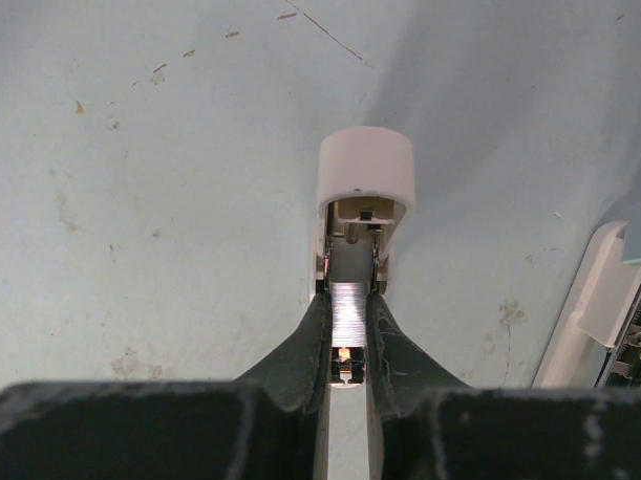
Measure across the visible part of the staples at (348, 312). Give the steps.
True size ≈ 2.1 cm
Endpoints: (348, 283), (348, 347)
Size in the image = 347 - 283 = 64 px
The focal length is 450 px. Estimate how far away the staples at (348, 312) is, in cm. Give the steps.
Distance = focal length · true size / size in the image = 450 · 2.1 / 64 = 14.8 cm
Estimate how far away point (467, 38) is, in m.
0.155
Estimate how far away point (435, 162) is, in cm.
16.4
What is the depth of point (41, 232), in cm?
15.9
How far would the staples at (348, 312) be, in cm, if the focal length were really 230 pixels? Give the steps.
Distance = focal length · true size / size in the image = 230 · 2.1 / 64 = 7.5 cm
